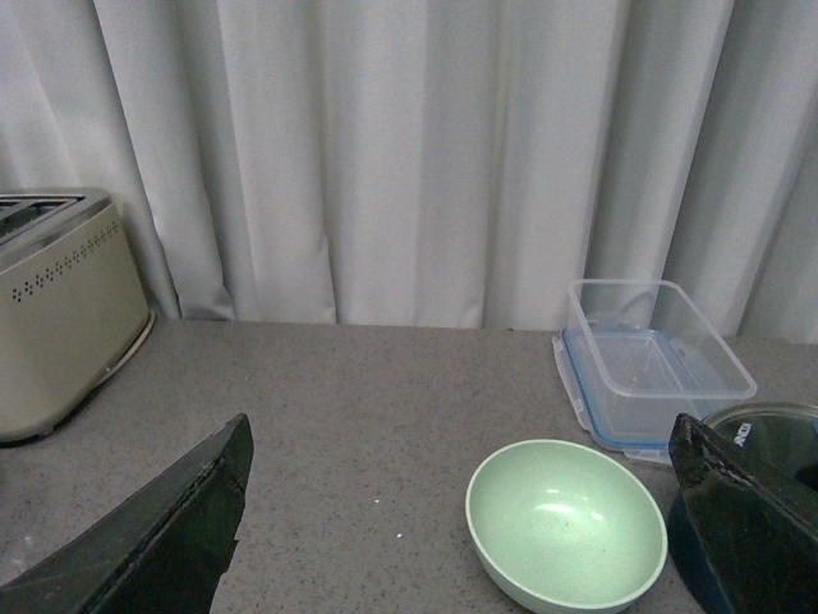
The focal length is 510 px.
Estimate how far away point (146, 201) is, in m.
0.610
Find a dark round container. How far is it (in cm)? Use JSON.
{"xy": [762, 421], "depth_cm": 38.1}
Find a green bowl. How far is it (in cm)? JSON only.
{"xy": [569, 536], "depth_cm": 39.6}
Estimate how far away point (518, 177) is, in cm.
57.5
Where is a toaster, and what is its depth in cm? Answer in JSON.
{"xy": [74, 314], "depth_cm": 52.3}
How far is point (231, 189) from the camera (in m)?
0.609
